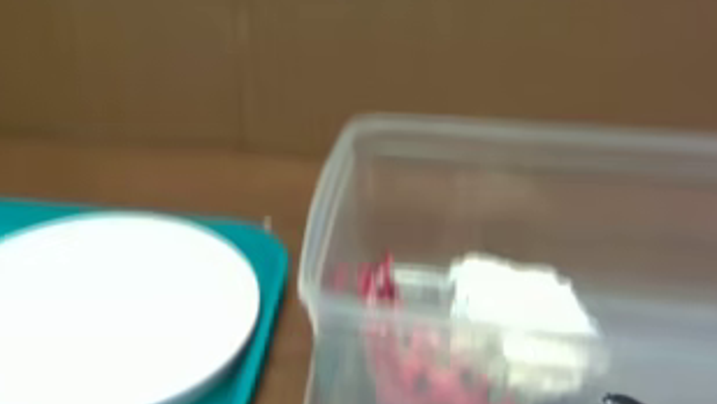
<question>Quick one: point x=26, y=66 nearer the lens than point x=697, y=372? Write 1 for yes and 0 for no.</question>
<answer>0</answer>
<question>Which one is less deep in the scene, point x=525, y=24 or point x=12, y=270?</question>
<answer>point x=12, y=270</answer>
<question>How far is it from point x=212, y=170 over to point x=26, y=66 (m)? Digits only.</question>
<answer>0.20</answer>
